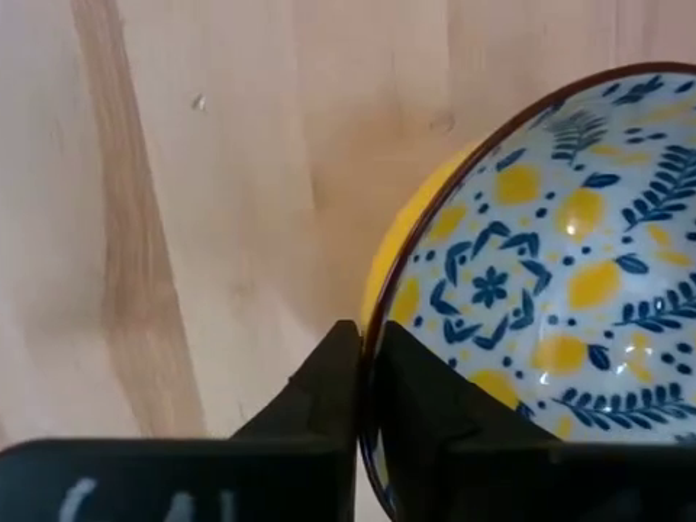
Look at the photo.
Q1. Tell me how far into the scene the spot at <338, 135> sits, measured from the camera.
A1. Its depth is about 0.129 m.

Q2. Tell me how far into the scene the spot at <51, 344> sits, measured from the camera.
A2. Its depth is about 0.127 m.

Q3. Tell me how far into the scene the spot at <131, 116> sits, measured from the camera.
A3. Its depth is about 0.116 m.

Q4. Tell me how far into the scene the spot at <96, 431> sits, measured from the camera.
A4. Its depth is about 0.138 m.

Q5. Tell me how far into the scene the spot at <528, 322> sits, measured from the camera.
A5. Its depth is about 0.146 m.

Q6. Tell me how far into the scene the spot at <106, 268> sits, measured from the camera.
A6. Its depth is about 0.125 m.

